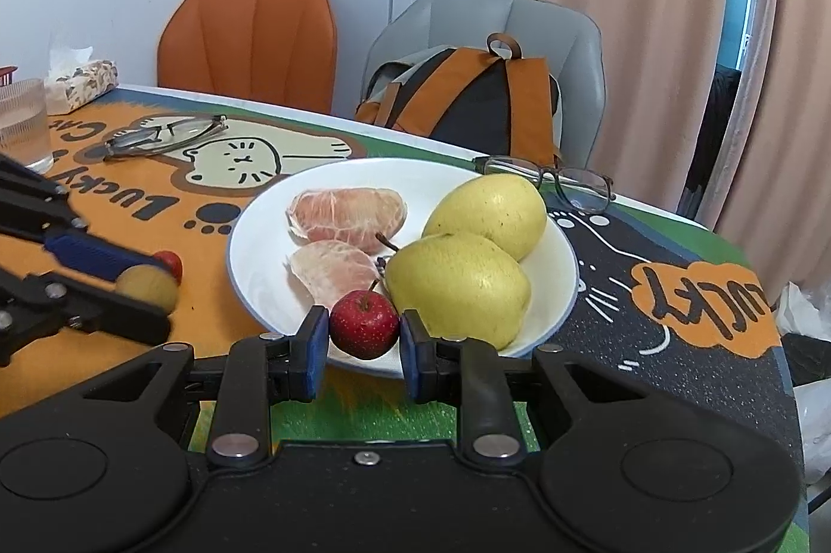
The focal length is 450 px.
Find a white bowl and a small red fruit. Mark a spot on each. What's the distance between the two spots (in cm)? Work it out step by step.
White bowl: at (263, 243), depth ≈ 26.8 cm
Small red fruit: at (362, 324), depth ≈ 13.9 cm
Gap across the image ≈ 6.4 cm
Depth gap = 26.8 - 13.9 = 12.9 cm
Distance = √(gap across the image² + depth gap²) = √(6.4² + 12.9²) = 14.4 cm
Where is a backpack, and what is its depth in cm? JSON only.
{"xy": [491, 103], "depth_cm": 67.4}
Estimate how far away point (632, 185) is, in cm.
132.3
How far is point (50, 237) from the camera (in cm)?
15.2
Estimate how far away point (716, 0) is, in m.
0.907
